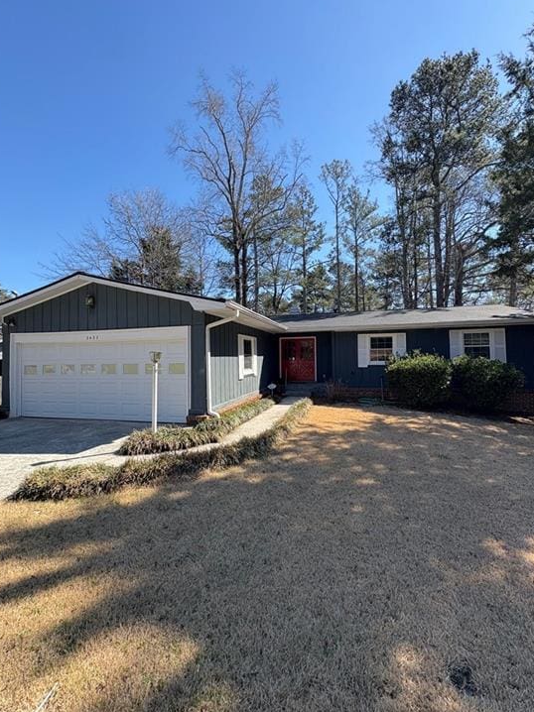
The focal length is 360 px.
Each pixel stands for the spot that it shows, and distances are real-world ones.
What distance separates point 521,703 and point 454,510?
2.36 m

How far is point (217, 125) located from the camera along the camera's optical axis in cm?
1765

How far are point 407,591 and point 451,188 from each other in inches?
812

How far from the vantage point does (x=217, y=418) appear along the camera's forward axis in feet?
25.0

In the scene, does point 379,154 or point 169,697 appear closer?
point 169,697

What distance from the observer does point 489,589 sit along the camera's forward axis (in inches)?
102

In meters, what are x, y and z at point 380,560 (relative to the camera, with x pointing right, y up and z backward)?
(0.93, -1.67, -2.95)

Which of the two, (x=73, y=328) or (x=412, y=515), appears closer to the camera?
(x=412, y=515)

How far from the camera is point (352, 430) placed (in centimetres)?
763

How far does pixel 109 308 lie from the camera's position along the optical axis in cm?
846

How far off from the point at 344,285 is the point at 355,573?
78.6ft

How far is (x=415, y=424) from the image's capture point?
832 cm

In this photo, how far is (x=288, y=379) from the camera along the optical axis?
45.8 feet

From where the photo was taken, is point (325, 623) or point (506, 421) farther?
point (506, 421)

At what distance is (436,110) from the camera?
57.4ft

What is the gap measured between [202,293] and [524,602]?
19423mm

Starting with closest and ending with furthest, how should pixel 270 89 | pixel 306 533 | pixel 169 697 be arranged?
pixel 169 697 → pixel 306 533 → pixel 270 89

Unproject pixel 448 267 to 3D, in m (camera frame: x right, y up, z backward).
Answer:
(9.94, 4.89, -19.45)

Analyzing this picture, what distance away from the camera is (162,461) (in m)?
5.19

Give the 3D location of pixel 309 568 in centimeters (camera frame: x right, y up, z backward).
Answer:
(33, -167, -286)

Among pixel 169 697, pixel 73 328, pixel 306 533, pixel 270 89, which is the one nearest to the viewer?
pixel 169 697

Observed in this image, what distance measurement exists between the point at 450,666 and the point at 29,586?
9.24 feet

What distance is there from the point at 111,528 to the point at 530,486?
16.8ft
